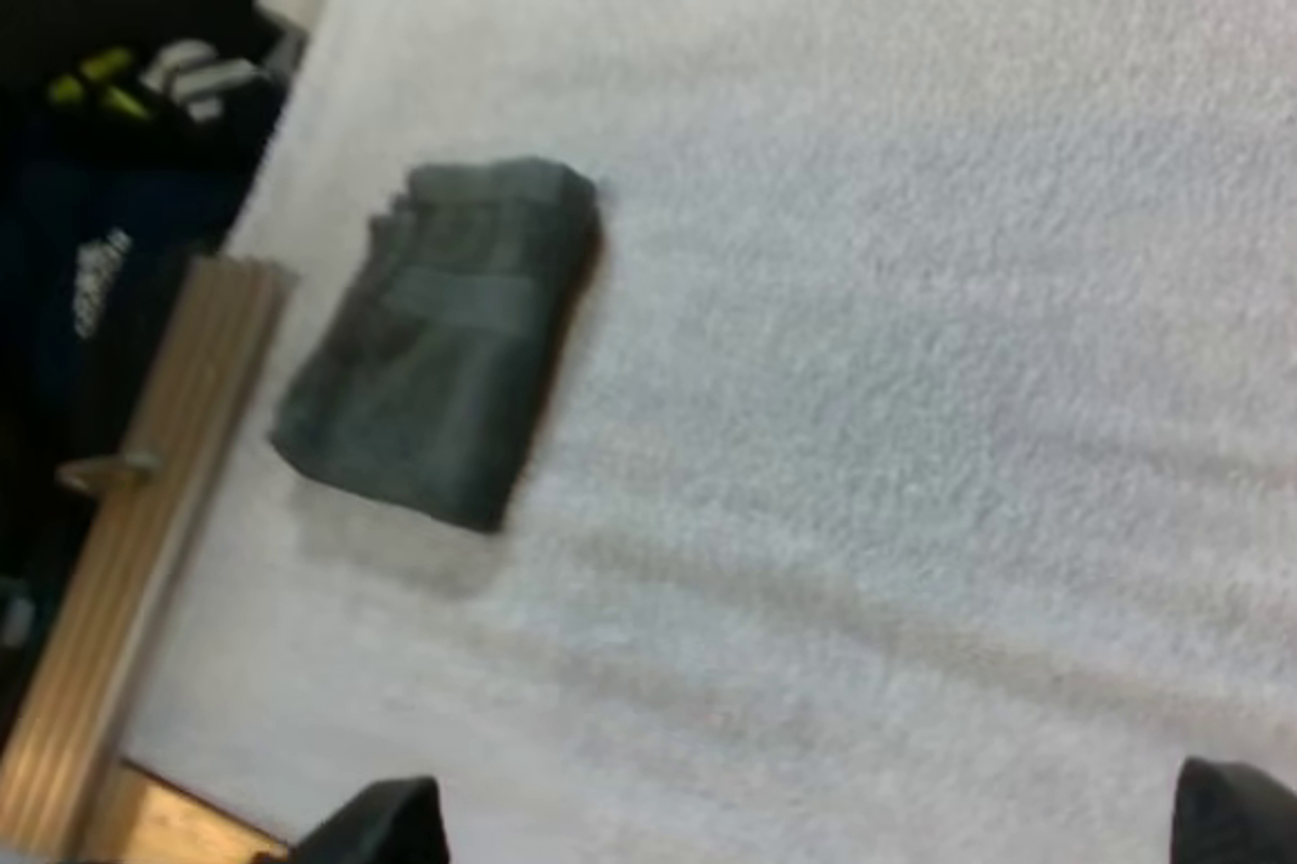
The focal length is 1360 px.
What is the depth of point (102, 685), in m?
0.682
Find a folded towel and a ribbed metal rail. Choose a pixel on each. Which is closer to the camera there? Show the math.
Folded towel: at (438, 335), depth ≈ 56.9 cm
Ribbed metal rail: at (124, 564), depth ≈ 69.8 cm
Compare the depths: 56.9 < 69.8
Answer: folded towel
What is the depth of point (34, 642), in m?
1.221
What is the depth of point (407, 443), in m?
0.569
